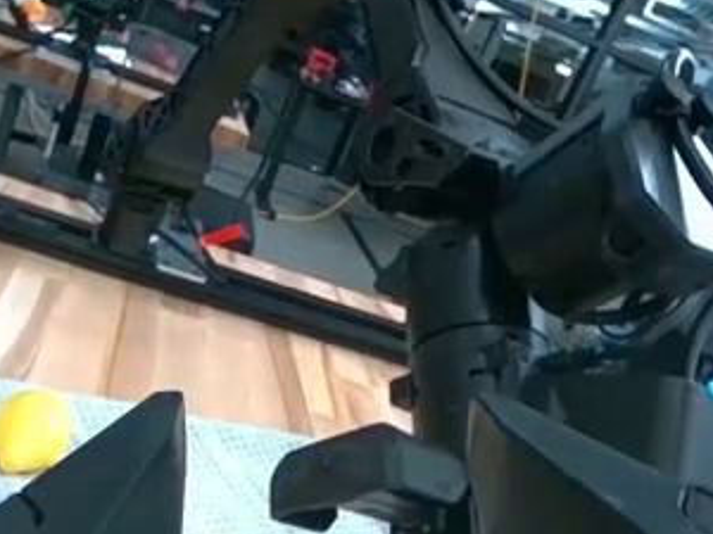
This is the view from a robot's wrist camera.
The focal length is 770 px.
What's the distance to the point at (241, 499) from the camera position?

484 mm

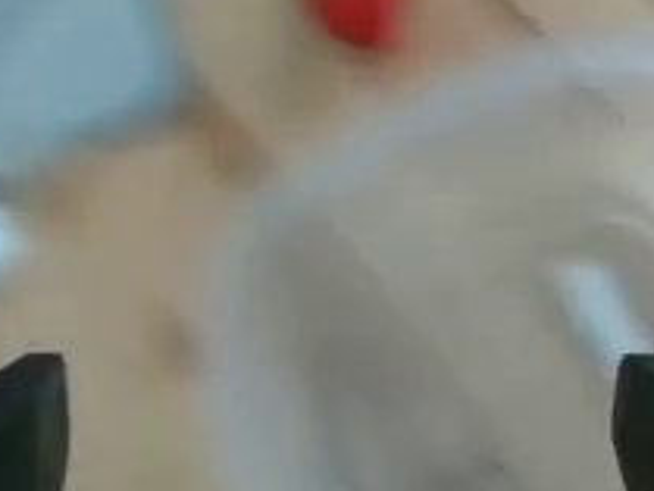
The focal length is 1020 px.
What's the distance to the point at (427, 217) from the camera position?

312 mm

